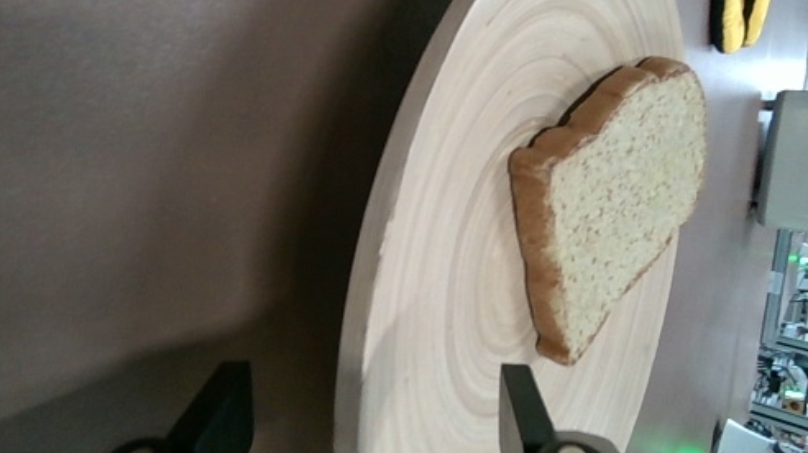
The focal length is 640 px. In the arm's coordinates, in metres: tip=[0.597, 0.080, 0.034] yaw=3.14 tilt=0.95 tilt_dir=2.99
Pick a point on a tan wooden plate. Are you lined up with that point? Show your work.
Tan wooden plate: at (567, 4)
Spot straight below the gripper: (365, 413)
Error right in the picture ≈ 0.135 m
Error up in the picture ≈ 0.108 m
Picture right, in the arm's axes = (cos(yaw), sin(yaw)) = (cos(3.14), sin(3.14)) = (-1.000, 0.002)
Picture up, in the arm's axes = (-sin(yaw), cos(yaw)) = (-0.002, -1.000)
Move = error right × picture right + error up × picture up = 0.135 × (-1.000, 0.002) + 0.108 × (-0.002, -1.000) = (-0.135, -0.108) m
New position = tip + move = (0.597, 0.080) + (-0.135, -0.108) = (0.462, -0.028) m
Length of the move = √((-0.135)² + (-0.108)²) = 0.173 m
Lined up (within 0.02 m)? 0.173 ≥ 0.02, so no
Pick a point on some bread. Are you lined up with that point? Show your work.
Bread: at (608, 181)
Spot straight below the gripper: (365, 413)
Error right in the picture ≈ 0.174 m
Error up in the picture ≈ 0.029 m
Picture right, in the arm's axes = (cos(yaw), sin(yaw)) = (cos(3.14), sin(3.14)) = (-1.000, 0.002)
Picture up, in the arm's axes = (-sin(yaw), cos(yaw)) = (-0.002, -1.000)
Move = error right × picture right + error up × picture up = 0.174 × (-1.000, 0.002) + 0.029 × (-0.002, -1.000) = (-0.174, -0.029) m
New position = tip + move = (0.597, 0.080) + (-0.174, -0.029) = (0.423, 0.051) m
Length of the move = √((-0.174)² + (-0.029)²) = 0.176 m
Lined up (within 0.02 m)? 0.176 ≥ 0.02, so no
